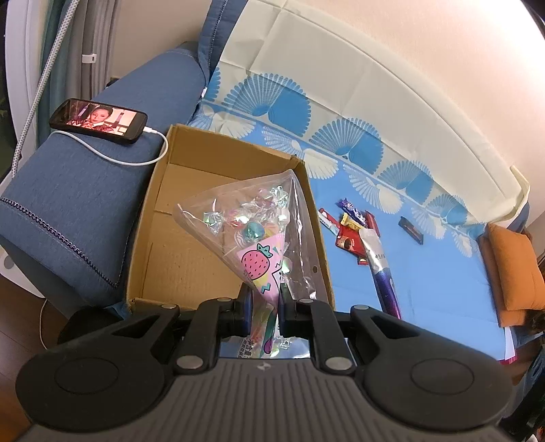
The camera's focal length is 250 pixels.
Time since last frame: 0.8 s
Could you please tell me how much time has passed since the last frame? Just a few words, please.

0.8 s

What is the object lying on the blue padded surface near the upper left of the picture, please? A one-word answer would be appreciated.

Phone

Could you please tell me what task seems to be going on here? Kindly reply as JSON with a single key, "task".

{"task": "moving small packaged items from the bed into the cardboard box"}

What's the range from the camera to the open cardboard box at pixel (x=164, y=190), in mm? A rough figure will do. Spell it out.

four hundred fifty-two millimetres

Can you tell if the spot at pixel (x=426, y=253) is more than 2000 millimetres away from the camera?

no

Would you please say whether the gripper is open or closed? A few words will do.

Closed, or nearly so

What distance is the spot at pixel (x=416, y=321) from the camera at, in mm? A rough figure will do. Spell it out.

five hundred sixty-three millimetres

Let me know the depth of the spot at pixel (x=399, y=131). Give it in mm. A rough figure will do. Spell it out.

seven hundred twenty-six millimetres

